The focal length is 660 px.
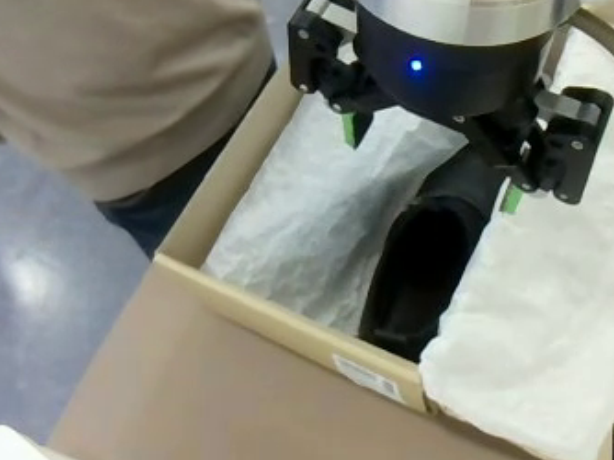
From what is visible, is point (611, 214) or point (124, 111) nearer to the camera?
point (611, 214)

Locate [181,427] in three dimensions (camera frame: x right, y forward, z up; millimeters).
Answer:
(-108, 531, -162)

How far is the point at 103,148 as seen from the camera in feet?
2.140

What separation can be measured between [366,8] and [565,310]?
254 millimetres

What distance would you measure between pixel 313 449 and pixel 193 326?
0.495 feet

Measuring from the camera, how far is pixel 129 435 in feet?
1.768

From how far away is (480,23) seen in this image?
182 mm

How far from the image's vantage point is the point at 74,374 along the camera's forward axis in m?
1.587

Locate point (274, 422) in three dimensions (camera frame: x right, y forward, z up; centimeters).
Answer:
(-2.8, 51.5, -15.3)

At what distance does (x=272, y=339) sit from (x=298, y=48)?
0.301 metres

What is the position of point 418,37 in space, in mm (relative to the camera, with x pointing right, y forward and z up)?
(33, 198, 60)

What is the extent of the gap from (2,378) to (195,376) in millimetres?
1335

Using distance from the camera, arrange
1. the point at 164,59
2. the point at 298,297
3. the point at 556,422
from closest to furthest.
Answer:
1. the point at 556,422
2. the point at 298,297
3. the point at 164,59

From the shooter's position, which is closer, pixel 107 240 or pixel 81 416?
pixel 81 416

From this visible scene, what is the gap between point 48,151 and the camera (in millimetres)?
650

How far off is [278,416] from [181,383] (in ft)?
0.300

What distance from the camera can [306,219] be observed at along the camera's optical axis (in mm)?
495

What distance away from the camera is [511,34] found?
186 mm

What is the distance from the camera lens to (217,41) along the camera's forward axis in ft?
2.178

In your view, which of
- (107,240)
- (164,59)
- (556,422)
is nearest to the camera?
(556,422)

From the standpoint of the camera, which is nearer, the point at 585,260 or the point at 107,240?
the point at 585,260

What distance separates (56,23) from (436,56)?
445 millimetres

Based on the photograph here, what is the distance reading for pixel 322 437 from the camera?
1.646 ft
